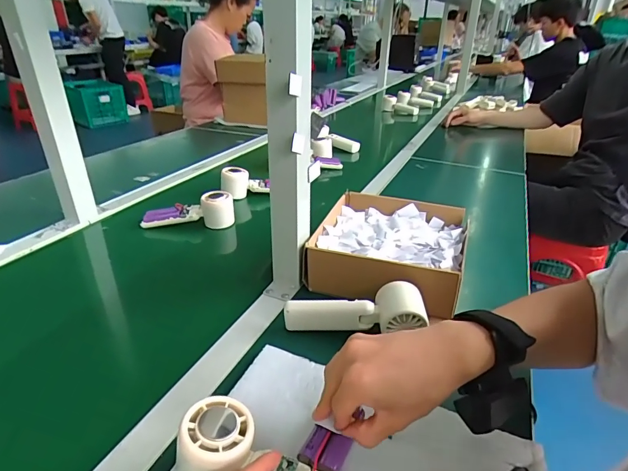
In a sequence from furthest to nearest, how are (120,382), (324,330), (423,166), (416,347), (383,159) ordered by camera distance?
(383,159) → (423,166) → (120,382) → (324,330) → (416,347)

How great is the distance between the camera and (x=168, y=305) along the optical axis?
796 mm

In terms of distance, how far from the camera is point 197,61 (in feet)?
5.423

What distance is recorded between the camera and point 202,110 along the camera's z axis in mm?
1718

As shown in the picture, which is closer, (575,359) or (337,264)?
(575,359)

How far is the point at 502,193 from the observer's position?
102.5 cm

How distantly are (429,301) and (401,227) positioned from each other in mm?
139

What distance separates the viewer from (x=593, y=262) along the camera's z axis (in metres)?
1.350

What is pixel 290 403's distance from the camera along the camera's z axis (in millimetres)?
385

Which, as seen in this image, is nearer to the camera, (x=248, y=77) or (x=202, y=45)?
(x=248, y=77)

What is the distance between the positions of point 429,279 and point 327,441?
231 millimetres

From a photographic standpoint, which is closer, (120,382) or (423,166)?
(120,382)

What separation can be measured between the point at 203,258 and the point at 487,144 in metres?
1.152

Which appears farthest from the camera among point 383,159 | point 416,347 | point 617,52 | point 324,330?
point 383,159

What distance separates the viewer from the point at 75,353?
0.682 meters

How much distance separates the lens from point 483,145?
1.459 m

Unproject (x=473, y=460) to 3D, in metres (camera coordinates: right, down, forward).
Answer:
(0.138, 0.194, 0.345)

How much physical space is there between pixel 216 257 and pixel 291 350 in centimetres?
37.4

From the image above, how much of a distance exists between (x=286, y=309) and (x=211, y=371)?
0.349ft

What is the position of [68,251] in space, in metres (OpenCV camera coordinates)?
(-0.437, 0.028, 0.711)

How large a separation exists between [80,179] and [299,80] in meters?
0.492

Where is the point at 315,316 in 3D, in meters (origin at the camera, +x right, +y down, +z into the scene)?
(0.002, 0.096, 0.473)

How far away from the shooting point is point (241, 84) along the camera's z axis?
1396 millimetres
